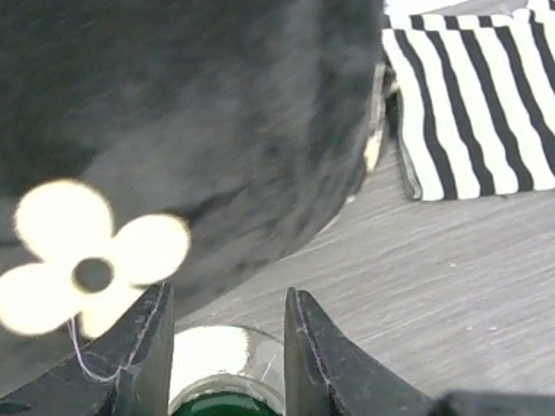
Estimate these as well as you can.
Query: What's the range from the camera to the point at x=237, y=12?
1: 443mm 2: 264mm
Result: 2
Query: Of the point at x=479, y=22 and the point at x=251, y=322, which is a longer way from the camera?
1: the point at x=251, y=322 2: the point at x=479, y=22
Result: 2
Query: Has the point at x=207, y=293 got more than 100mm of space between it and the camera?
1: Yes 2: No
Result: 1
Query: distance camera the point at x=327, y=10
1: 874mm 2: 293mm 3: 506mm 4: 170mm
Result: 2
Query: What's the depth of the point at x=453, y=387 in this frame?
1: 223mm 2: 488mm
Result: 2
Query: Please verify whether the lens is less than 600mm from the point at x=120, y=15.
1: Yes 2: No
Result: 1
